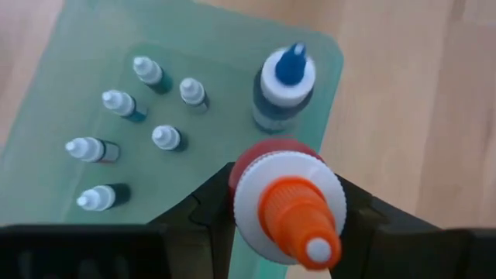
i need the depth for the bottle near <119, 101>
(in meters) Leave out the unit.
0.181
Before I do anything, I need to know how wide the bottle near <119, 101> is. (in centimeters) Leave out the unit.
1.7
